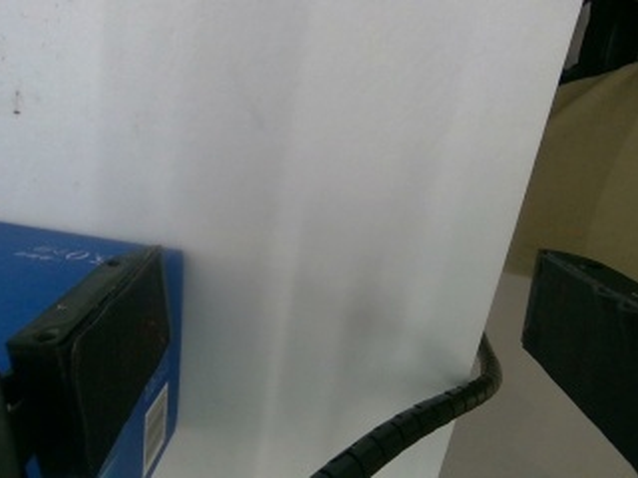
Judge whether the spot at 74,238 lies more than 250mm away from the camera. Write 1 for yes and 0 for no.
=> 0
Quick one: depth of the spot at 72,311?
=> 7.0cm
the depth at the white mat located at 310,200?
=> 18.6cm
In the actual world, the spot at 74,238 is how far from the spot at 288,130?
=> 10.5cm
